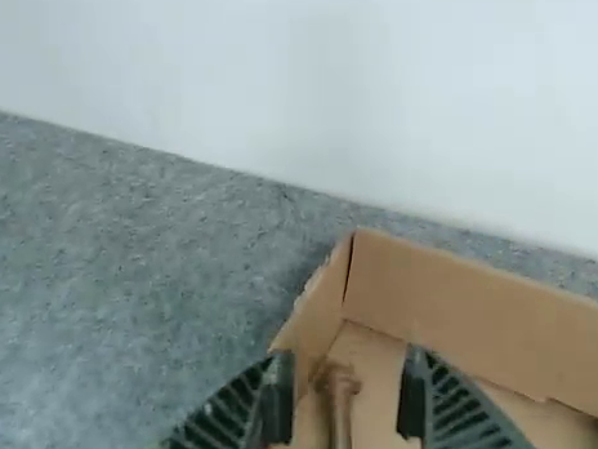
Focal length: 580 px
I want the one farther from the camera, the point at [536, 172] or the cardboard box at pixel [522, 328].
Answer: Farther: the point at [536, 172]
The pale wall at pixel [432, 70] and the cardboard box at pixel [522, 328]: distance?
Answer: It's about 12.2cm.
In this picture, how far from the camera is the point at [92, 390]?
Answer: I'd estimate 27.6cm.
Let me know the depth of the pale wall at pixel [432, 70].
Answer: Estimated at 26.7cm.
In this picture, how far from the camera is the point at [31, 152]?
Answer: It's roughly 40.1cm from the lens.
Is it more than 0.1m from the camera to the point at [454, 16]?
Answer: yep
